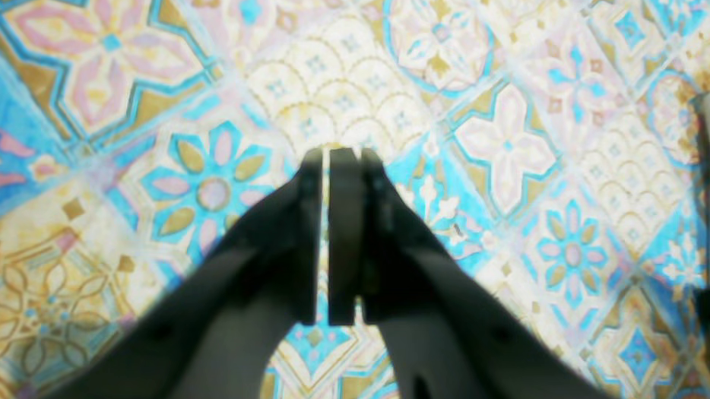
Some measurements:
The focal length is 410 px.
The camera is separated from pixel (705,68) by 15.9 inches.
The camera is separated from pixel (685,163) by 14.5 inches.
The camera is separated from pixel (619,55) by 13.9 inches.
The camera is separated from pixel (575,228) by 12.0 inches.
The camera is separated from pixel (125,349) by 2.4 inches.
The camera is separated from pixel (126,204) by 7.5 inches.
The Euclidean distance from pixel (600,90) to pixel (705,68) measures 6.3 inches.
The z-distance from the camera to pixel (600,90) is 13.3 inches.
